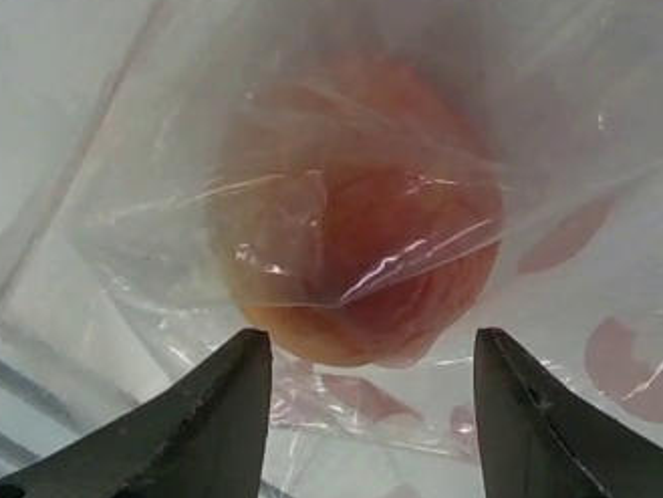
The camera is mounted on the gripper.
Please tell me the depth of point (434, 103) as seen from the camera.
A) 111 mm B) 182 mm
B
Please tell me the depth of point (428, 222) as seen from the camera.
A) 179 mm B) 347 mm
A
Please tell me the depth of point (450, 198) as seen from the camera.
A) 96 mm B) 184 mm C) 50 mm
B
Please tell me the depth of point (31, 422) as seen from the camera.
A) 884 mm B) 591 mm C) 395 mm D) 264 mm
D
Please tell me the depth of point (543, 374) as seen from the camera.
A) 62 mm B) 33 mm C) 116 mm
C
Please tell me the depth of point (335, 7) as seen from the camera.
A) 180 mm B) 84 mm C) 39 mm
A
